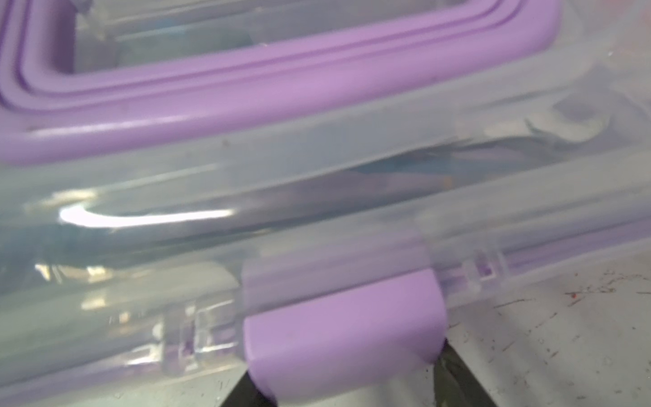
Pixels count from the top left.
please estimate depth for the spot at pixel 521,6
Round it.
7 centimeters.

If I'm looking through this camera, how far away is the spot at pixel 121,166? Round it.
7 centimeters.

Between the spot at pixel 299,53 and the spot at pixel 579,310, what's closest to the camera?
The spot at pixel 299,53.

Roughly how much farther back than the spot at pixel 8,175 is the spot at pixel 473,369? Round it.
7 centimeters.

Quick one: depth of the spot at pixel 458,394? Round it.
7 centimeters.

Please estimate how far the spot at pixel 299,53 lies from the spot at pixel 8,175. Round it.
7 centimeters.

